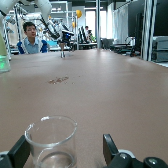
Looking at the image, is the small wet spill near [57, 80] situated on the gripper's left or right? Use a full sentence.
Aligning the TCP with the small wet spill near [57, 80] requires a shift to the left.
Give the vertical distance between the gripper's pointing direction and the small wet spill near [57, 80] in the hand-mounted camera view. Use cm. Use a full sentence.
The up/down offset of the small wet spill near [57, 80] from the tool axis, in the tool frame, is 3.7 centimeters up.
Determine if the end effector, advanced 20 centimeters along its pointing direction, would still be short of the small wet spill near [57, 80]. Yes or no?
yes
